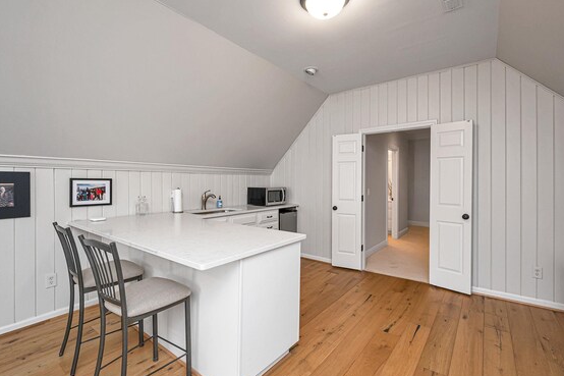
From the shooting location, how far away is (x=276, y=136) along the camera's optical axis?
421 centimetres

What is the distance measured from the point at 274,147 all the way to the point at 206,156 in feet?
3.88

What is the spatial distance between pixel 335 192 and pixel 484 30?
2432mm

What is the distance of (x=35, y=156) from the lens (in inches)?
94.9

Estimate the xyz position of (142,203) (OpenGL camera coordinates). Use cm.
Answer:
(-161, -17, -315)

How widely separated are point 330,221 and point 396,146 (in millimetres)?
2813

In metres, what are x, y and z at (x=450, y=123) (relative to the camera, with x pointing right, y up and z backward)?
(1.96, 0.75, -3.04)

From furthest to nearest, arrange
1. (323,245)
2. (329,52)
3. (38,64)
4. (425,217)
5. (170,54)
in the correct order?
1. (425,217)
2. (323,245)
3. (329,52)
4. (170,54)
5. (38,64)

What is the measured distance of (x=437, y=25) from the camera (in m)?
2.30

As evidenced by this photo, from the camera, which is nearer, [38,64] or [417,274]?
[38,64]

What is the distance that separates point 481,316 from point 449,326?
0.45m

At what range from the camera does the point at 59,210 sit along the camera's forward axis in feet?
8.57

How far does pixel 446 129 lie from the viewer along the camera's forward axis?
3066mm

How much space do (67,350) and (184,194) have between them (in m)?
2.00

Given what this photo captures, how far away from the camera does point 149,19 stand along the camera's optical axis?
2.08m

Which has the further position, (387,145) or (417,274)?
(387,145)

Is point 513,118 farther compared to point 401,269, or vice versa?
point 401,269

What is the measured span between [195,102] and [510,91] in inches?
134

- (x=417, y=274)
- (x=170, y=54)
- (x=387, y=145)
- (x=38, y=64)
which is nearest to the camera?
(x=38, y=64)

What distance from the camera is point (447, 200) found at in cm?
310

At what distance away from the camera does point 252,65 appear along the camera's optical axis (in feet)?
9.72

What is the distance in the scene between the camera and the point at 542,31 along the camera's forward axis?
6.33 feet

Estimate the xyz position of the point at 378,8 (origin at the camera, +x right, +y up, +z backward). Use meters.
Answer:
(0.76, 1.42, -2.07)
